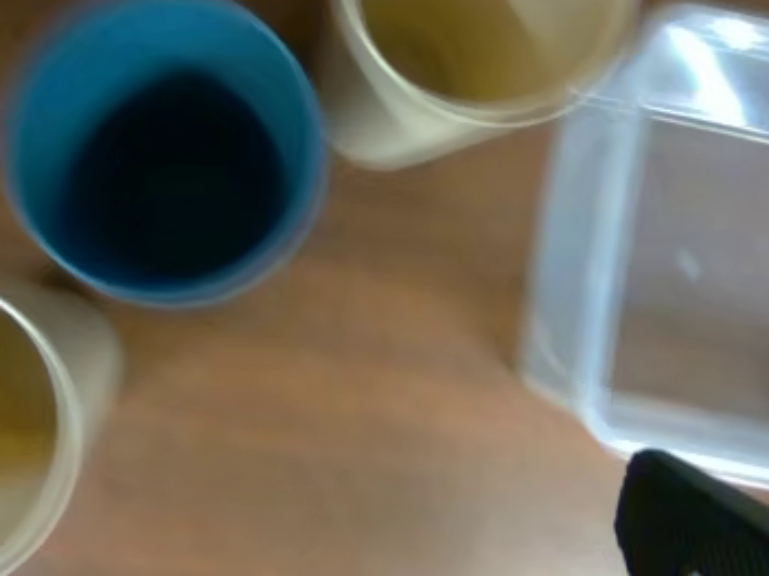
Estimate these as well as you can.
To be level with the container at (x=754, y=340), the gripper must still advance 26 centimetres.
The side offset from the fingertips to the container at (x=754, y=340) works out to 26 centimetres to the right.
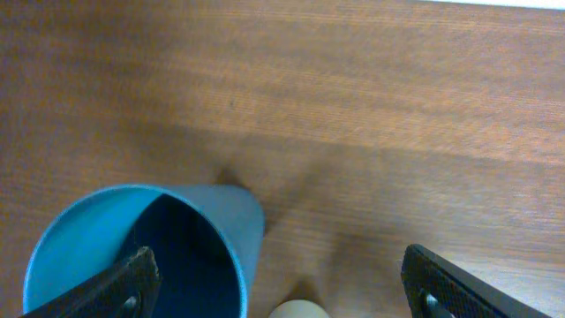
To be level with the blue cup, the gripper must still advance 11 centimetres.
The side offset from the fingertips to the blue cup works out to 6 centimetres to the left.
